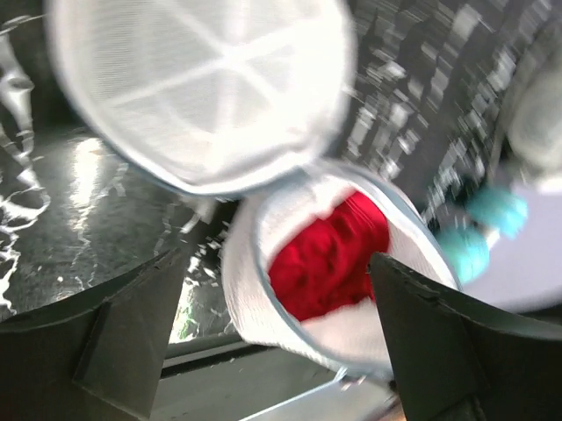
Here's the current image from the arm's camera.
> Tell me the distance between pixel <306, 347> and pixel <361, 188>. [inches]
4.2 in
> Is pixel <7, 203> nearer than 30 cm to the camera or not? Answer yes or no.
Yes
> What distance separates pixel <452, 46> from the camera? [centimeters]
34.0 cm
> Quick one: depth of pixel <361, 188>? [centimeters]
21.5 cm
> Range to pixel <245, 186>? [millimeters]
213 mm
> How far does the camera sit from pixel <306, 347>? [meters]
0.219 m
